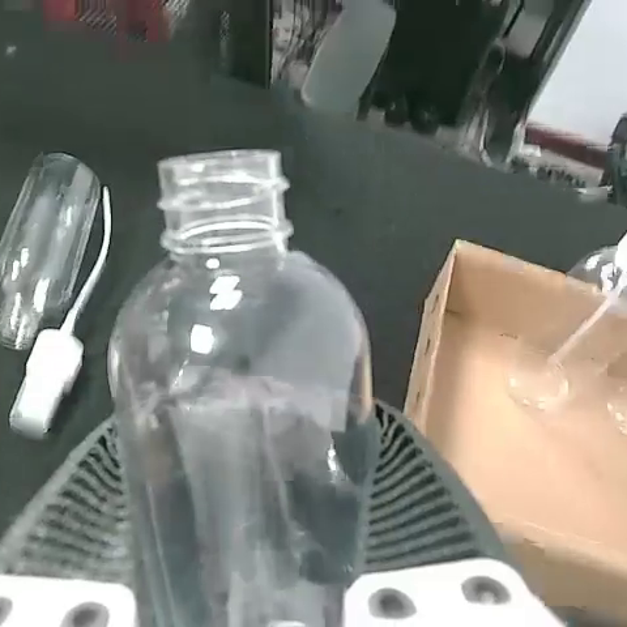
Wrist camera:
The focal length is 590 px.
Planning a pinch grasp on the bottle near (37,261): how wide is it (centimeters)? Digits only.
4.9

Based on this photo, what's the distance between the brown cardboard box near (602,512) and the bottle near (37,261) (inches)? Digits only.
12.6

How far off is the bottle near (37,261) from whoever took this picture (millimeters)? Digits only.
322

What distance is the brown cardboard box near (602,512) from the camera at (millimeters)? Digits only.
292

